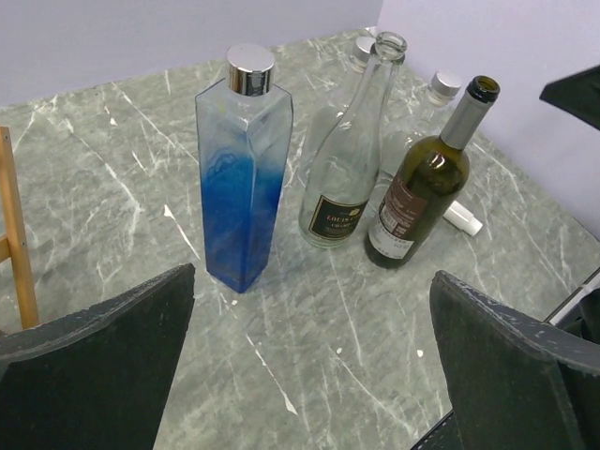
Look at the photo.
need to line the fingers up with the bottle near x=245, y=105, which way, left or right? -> left
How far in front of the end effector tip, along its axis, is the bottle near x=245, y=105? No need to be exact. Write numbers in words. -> seventeen centimetres
